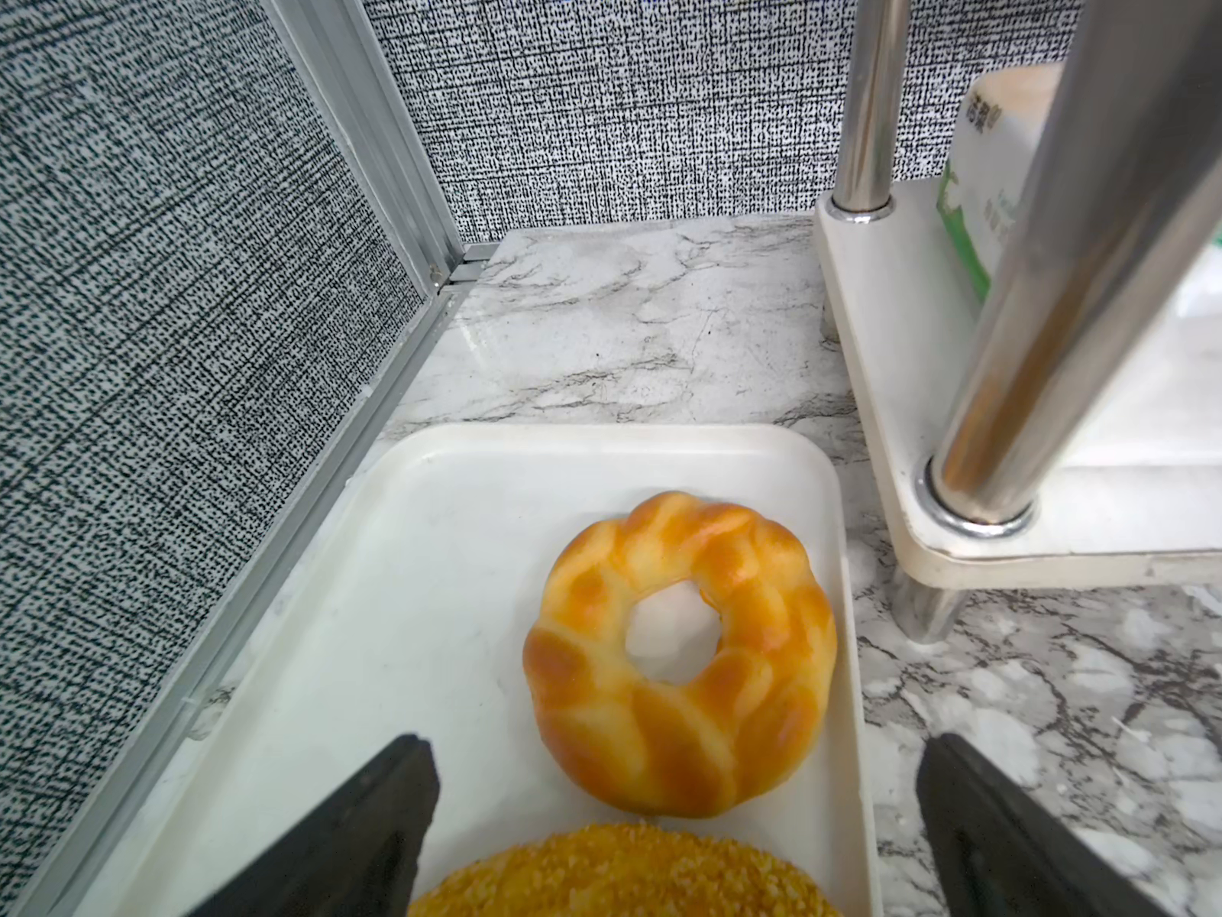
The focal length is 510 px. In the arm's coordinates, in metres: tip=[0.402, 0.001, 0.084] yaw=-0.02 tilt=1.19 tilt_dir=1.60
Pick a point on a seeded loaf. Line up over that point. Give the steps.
Seeded loaf: pixel (622, 875)
Spot straight below the gripper: (689, 814)
Offset right in the picture ≈ -0.015 m
Offset up in the picture ≈ -0.013 m
Picture right, in the arm's axes = (cos(yaw), sin(yaw)) = (cos(-0.02), sin(-0.02)) = (1.000, -0.020)
Picture up, in the arm's axes = (-sin(yaw), cos(yaw)) = (0.020, 1.000)
Move = offset right · picture right + offset up · picture up = -0.015 · (1.000, -0.020) + (-0.013) · (0.020, 1.000) = (-0.015, -0.013) m
Goal = tip + move = (0.402, 0.001) + (-0.015, -0.013) = (0.387, -0.012) m
Distance to move = √((-0.015)² + (-0.013)²) = 0.01985 m
Lined up before the move (within 0.02 m)? 0.01985 < 0.02, so yes
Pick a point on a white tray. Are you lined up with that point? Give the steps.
White tray: pixel (472, 555)
Spot straight below the gripper: (689, 814)
Offset right in the picture ≈ -0.093 m
Offset up in the picture ≈ 0.095 m
Picture right, in the arm's axes = (cos(yaw), sin(yaw)) = (cos(-0.02), sin(-0.02)) = (1.000, -0.020)
Picture up, in the arm's axes = (-sin(yaw), cos(yaw)) = (0.020, 1.000)
Move = offset right · picture right + offset up · picture up = -0.093 · (1.000, -0.020) + 0.095 · (0.020, 1.000) = (-0.091, 0.097) m
Goal = tip + move = (0.402, 0.001) + (-0.091, 0.097) = (0.311, 0.098) m
Distance to move = √((-0.091)² + 0.097²) = 0.133 m
Lined up (within 0.02 m)? 0.133 ≥ 0.02, so no
